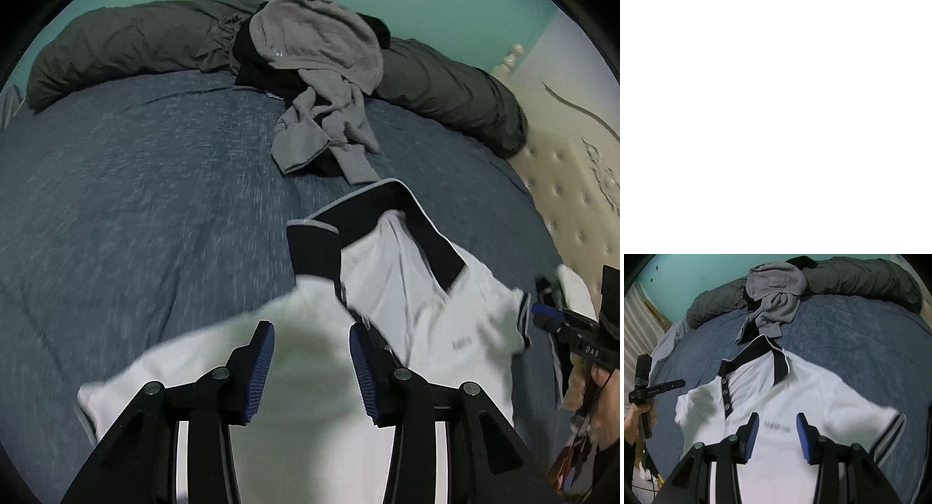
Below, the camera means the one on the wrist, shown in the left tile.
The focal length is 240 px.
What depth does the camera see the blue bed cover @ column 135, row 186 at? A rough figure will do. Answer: 23 centimetres
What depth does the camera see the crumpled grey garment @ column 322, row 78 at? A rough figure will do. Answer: 36 centimetres
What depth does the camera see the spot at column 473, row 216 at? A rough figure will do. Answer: 43 centimetres
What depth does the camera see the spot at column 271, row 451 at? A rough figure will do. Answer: 16 centimetres
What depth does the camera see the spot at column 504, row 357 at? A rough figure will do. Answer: 28 centimetres
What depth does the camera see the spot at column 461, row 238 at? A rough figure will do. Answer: 38 centimetres
